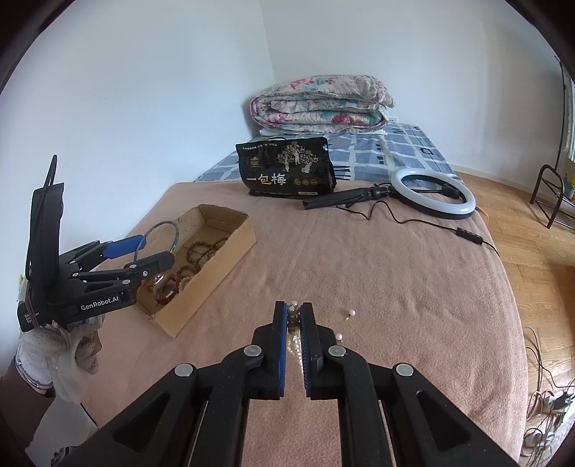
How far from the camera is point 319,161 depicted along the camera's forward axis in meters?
0.458

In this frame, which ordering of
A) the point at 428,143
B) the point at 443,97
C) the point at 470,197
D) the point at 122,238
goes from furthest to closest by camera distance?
the point at 443,97, the point at 428,143, the point at 122,238, the point at 470,197

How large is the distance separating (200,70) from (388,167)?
2.863 feet

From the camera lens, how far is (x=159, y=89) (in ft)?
1.720

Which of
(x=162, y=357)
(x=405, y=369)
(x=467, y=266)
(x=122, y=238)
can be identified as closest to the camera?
(x=405, y=369)

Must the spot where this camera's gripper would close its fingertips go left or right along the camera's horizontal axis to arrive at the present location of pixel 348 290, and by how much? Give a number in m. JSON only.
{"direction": "right", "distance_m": 0.089}

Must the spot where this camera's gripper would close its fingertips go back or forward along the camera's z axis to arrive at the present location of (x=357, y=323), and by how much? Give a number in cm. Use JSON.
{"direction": "forward", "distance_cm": 15.3}

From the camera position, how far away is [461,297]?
268 mm

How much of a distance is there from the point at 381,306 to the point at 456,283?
0.484ft

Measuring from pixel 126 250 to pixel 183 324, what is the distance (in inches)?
6.05

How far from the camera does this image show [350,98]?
84.8cm

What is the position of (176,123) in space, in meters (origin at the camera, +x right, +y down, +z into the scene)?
(-0.424, -0.475, 0.655)

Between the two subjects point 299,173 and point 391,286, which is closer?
point 391,286

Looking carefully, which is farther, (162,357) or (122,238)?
(122,238)

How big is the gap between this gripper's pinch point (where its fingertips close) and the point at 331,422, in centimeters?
17.8

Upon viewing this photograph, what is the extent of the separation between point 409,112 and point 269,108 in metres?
0.952

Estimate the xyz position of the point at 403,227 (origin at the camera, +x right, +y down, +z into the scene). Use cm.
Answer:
(23.5, -4.5, 41.0)

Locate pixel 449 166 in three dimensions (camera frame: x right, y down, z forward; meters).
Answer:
(0.623, -0.325, 0.649)

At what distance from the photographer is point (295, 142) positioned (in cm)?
44.5

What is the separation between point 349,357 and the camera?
0.227 ft

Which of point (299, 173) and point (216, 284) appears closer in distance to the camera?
point (216, 284)

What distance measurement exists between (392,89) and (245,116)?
97.8 centimetres

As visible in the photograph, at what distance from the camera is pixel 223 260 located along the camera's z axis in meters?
0.359

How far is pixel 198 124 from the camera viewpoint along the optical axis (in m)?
0.761

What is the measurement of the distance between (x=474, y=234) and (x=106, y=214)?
3.108 feet

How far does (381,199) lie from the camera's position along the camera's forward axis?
49.4cm

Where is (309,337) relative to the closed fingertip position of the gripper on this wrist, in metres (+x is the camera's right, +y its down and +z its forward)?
(0.007, -0.002, -0.047)
